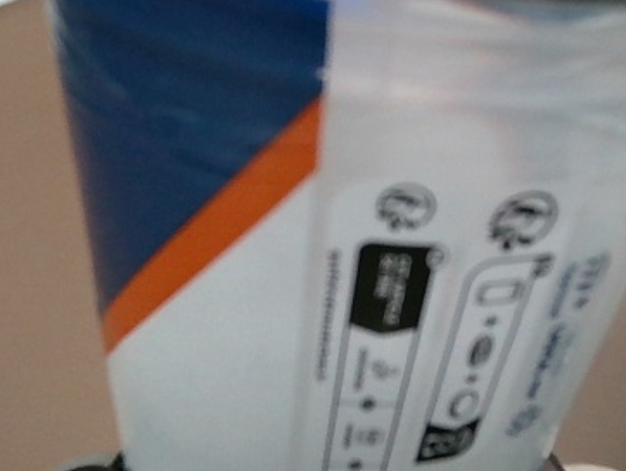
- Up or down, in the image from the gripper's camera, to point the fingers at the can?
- Up
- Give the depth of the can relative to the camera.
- 2.8 inches
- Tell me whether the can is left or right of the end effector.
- Right
